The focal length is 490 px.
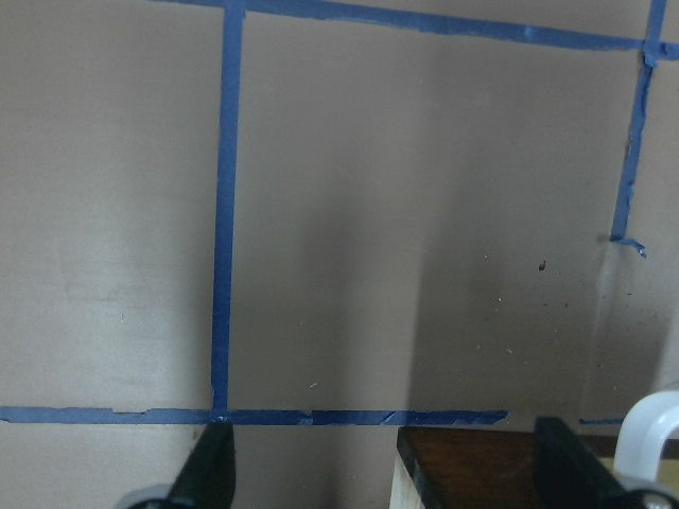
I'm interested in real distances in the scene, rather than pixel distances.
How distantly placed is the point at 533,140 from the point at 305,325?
0.579 feet

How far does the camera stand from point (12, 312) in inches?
10.84

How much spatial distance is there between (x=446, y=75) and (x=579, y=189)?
109mm

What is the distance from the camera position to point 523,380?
1.053 feet

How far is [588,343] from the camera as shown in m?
0.322

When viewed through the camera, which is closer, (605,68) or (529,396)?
(605,68)

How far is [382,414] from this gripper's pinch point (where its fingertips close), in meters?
0.159

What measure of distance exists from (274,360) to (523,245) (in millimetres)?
169

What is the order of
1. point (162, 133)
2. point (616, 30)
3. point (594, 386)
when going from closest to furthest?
point (162, 133) < point (616, 30) < point (594, 386)

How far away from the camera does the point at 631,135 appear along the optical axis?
0.302 meters

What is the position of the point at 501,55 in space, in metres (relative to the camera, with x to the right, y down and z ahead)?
(0.092, -0.116, 0.285)

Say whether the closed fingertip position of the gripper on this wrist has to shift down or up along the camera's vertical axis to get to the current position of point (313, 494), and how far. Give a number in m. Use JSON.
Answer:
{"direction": "down", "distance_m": 0.096}

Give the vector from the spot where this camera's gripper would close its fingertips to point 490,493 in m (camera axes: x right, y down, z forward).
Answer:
(0.047, 0.037, 0.036)

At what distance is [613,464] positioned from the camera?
27.2 centimetres

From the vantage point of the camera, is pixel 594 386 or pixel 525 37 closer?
pixel 525 37

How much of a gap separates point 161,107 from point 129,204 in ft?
0.183

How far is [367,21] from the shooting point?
10.74 inches

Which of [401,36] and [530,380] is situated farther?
[530,380]

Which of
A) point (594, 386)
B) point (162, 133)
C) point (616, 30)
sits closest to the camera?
point (162, 133)

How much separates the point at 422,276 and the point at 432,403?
8.4 cm

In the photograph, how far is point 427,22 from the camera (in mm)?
277

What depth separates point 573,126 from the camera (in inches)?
11.70

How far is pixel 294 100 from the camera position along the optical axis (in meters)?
0.275

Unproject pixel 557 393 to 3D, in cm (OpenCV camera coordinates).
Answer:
(14.3, 9.1, 32.6)

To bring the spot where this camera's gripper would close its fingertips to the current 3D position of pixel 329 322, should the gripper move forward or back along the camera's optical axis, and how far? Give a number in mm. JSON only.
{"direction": "forward", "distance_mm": 139}

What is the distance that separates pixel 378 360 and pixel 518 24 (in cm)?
21.5

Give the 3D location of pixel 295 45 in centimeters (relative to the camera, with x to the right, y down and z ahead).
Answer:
(-2.6, -11.6, 27.0)
